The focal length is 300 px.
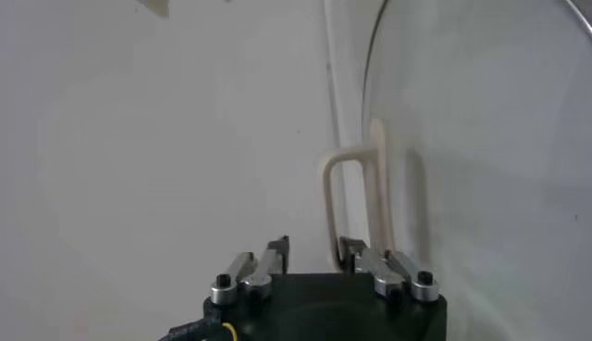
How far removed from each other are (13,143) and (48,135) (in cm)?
6.5

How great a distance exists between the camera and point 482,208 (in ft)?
0.50

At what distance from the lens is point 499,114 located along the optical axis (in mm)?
130

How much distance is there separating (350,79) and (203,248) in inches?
16.39

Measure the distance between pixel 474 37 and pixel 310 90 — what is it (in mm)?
414

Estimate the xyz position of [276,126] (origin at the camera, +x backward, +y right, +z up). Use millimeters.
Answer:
(-549, -41, 84)

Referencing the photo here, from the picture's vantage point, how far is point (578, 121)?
0.312ft

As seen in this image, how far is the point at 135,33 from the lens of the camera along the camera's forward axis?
1.687 ft

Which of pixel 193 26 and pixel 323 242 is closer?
pixel 193 26

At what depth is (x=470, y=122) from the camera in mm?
151

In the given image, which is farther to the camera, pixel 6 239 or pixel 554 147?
pixel 6 239

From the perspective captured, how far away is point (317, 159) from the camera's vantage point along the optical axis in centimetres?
56.1

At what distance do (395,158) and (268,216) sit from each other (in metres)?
0.35

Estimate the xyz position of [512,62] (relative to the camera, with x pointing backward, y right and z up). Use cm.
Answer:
(-11.8, 8.4, 4.3)

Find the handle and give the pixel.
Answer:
(328, 193)

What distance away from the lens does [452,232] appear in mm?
184

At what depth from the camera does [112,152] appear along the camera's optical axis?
1.813ft

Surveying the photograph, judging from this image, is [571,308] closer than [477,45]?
Yes
